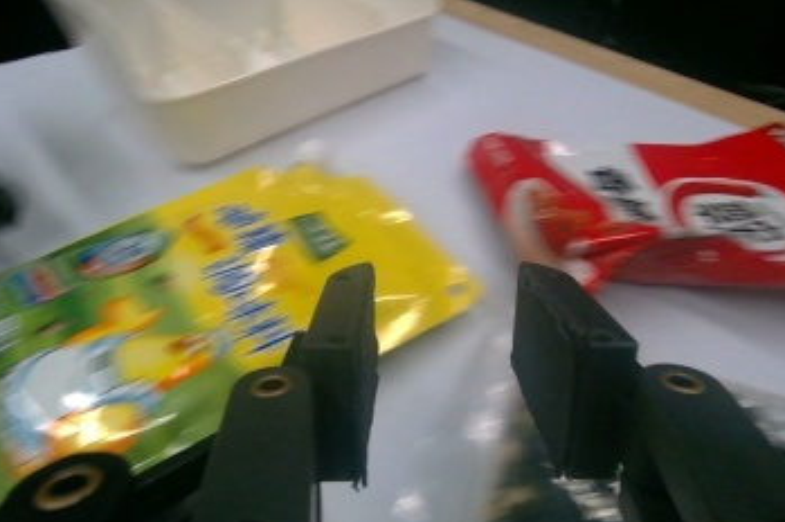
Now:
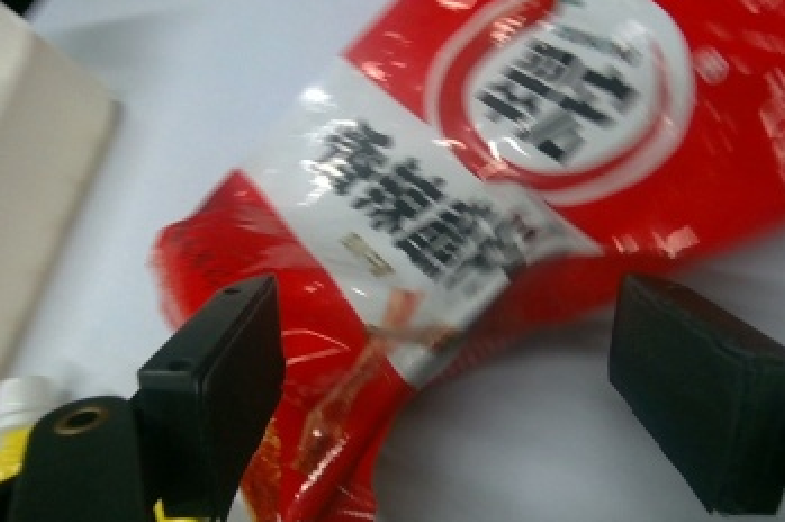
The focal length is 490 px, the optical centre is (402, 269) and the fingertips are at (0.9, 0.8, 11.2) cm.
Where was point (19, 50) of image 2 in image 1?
[416, 16]
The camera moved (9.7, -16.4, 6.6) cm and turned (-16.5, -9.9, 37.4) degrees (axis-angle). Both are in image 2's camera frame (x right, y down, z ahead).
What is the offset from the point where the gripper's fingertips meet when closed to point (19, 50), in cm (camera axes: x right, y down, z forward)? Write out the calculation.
Same point in image 1: (416, 16)
Lens distortion: small
Corrected for the turn = (416, 16) rotated by (16.5, 9.9, -37.4) degrees = (267, -158)
Shift in x = 267 - 19 = 248 px
Pixels from centre = 267 - 402 = -135 px
Depth = (focal length · move right - pixels from centre · move ahead) / shift = (490 · 9.7 - (-135) · 6.6) / 248 = (4753 - (-891)) / 248 = 5644 / 248 = 22.8 cm
Right of the camera ≈ -18.1 cm
Down from the camera ≈ -10.3 cm
From the fingertips = (right, down, depth) - fingertips = (-18.1, -10.3, 22.8) - (0.9, 0.8, 11.2) = (-19.0, -11.1, 11.6) cm
Between the fingers? no
